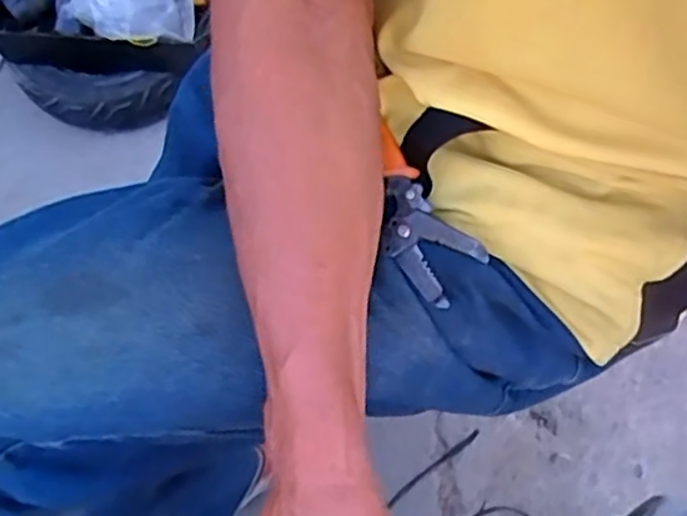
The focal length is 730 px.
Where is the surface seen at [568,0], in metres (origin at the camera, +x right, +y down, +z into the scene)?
(0.085, -0.096, 0.279)

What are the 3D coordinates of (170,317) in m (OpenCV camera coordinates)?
(-0.095, 0.034, 0.404)

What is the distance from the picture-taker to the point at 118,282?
1.329ft

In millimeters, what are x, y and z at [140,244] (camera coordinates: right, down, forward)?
(-115, -7, 418)

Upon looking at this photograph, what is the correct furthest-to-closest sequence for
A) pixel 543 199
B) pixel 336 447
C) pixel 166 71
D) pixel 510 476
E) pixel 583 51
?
1. pixel 166 71
2. pixel 510 476
3. pixel 543 199
4. pixel 336 447
5. pixel 583 51

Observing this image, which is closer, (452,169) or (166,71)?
(452,169)

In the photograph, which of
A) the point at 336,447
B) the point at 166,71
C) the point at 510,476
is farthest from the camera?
the point at 166,71

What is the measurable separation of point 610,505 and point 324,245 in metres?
0.758

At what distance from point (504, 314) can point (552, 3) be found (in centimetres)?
18.8

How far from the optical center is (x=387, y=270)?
41.4 cm

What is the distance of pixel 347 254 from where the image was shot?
377 mm

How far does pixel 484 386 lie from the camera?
443 millimetres

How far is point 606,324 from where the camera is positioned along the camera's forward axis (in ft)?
1.374

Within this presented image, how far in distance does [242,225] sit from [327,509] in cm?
14.7

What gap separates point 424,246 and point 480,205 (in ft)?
0.127

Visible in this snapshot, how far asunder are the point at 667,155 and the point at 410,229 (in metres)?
0.138

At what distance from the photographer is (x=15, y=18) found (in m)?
1.014

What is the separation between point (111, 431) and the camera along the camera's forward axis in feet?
1.409

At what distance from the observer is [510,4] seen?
29.6 centimetres

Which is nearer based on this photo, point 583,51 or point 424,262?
point 583,51

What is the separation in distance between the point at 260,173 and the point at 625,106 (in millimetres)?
172

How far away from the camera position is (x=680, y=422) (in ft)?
3.241

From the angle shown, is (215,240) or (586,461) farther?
(586,461)
